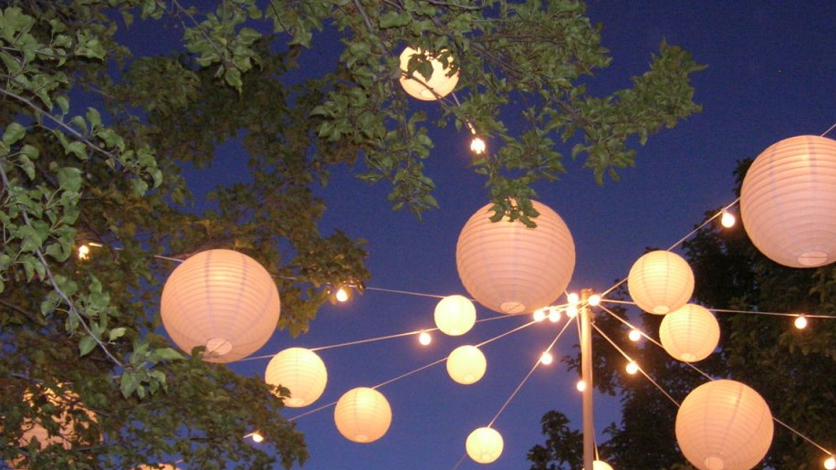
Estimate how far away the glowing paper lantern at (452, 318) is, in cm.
644.9
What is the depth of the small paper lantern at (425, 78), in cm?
376.7
